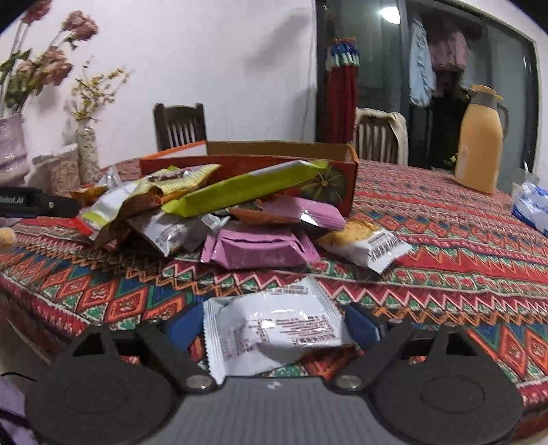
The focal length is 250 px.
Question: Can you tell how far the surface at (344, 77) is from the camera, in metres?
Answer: 1.327 m

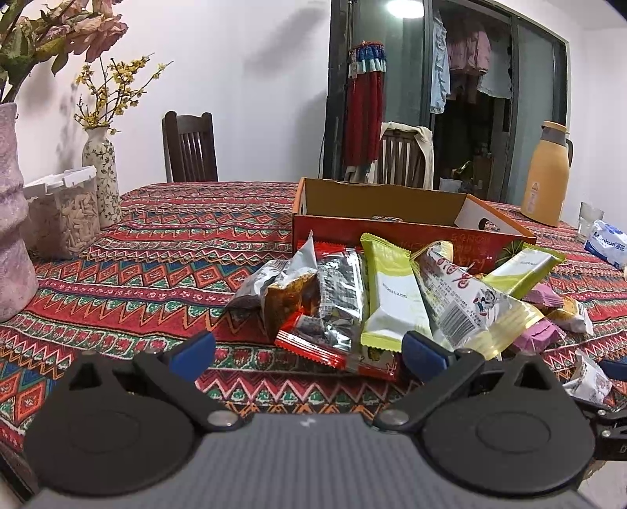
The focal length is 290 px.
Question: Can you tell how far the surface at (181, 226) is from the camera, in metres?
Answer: 0.471 m

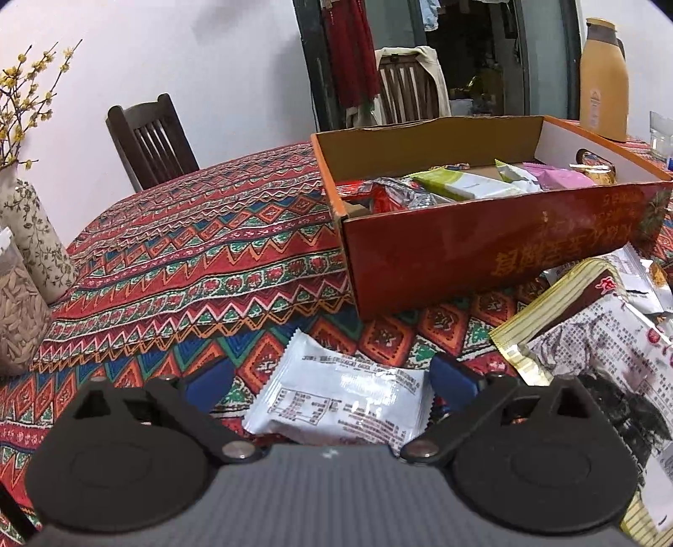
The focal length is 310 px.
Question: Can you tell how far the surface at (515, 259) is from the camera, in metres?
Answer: 0.173 m

